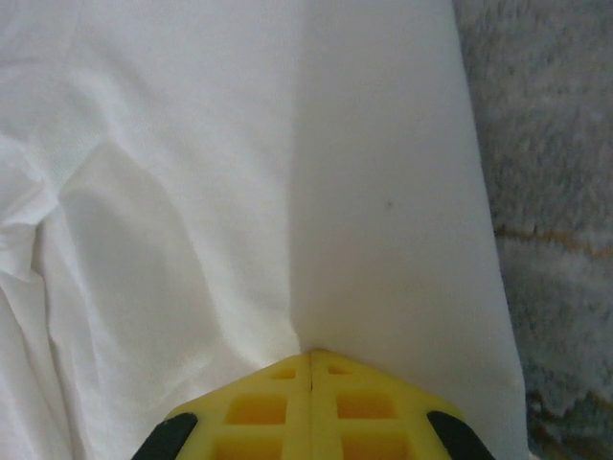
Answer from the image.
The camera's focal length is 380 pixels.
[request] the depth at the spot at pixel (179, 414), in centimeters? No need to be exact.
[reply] 6 cm
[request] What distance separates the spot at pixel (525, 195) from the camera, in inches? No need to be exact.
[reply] 3 in
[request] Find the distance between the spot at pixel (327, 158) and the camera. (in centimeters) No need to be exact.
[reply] 9 cm
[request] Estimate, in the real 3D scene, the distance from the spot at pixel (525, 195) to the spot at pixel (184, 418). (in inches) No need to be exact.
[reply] 3 in
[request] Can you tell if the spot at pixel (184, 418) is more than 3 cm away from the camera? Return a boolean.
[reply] true
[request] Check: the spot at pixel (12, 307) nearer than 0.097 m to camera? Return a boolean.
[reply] false
